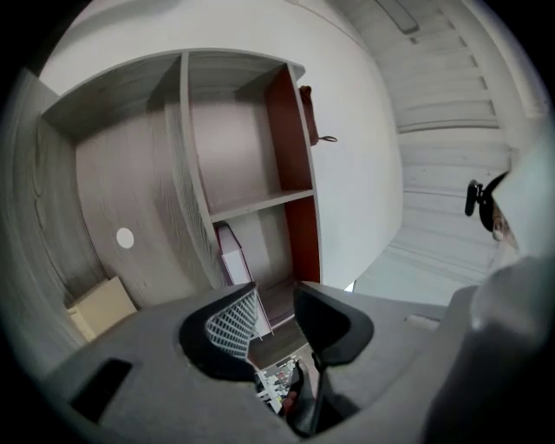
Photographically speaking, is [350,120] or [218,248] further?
[350,120]

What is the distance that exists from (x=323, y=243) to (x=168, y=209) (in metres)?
0.536

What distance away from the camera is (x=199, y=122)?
0.817 ft

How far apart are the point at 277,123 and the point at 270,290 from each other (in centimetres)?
51.6

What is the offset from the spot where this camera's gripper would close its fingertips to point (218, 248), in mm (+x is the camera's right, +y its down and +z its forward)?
(-99, -8, 81)

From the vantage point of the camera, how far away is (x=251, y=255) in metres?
0.375

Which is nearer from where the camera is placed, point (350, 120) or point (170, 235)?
point (170, 235)

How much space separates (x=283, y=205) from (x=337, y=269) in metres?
0.479

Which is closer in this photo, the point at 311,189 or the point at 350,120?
the point at 311,189

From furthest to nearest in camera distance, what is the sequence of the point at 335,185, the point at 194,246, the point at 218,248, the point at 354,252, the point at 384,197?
the point at 384,197 → the point at 354,252 → the point at 335,185 → the point at 194,246 → the point at 218,248

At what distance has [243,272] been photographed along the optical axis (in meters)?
0.197

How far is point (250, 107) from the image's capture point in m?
0.297

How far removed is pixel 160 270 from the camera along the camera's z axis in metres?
0.254

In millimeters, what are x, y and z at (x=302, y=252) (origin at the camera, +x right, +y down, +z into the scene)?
(74, 100, 383)

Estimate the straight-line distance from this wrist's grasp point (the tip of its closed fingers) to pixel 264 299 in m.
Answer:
0.347

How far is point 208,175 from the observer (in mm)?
287

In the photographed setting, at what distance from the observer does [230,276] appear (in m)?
0.188

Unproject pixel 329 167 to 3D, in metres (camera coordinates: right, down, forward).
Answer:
(0.200, -0.202, 0.472)

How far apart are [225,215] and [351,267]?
79.1 cm

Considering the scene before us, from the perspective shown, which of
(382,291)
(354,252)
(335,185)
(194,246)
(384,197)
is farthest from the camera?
(382,291)

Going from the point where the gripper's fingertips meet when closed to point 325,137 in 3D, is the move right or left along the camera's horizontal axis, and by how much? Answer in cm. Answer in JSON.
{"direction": "right", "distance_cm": 9.6}

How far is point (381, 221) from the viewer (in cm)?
83.4

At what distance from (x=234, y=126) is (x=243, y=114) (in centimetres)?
4.5

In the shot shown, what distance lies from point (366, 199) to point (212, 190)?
0.755 meters

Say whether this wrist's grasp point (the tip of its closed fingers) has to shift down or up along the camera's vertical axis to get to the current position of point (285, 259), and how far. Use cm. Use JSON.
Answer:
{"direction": "down", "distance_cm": 8.5}

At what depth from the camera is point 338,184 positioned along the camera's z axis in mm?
513

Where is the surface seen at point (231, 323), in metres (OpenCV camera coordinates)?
(-0.031, 0.071, 0.072)
